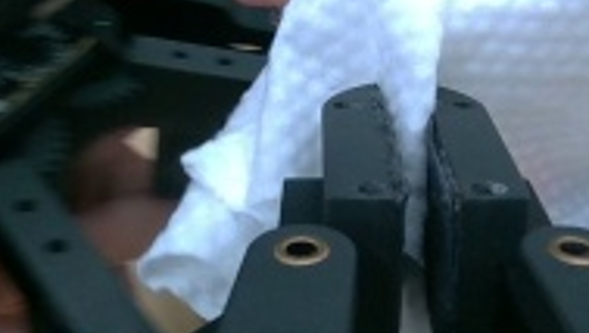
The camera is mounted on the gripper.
[request] Looking at this photo, what's the depth of the spot at pixel x=391, y=129 (cm)? Roughly is fine. Don't use digits.
[reply] nine centimetres
[request] Identify whichever of the spot at pixel x=225, y=38 and the spot at pixel x=500, y=35 lies farther from the camera.
[reply] the spot at pixel x=225, y=38
[request] Which of the two, the spot at pixel x=291, y=60 or the spot at pixel x=250, y=325, is further from the camera?
[reply] the spot at pixel x=291, y=60
[request] Measure how much further back the spot at pixel x=347, y=1 is relative to the spot at pixel x=493, y=172. I need it in cm. Roughly is fine. Don't use digits.
[reply] three centimetres
[request] how far away is the spot at pixel x=250, y=325 from the spot at pixel x=291, y=60
I need it in cm. Roughly is fine. Don't use digits.
[reply] five centimetres
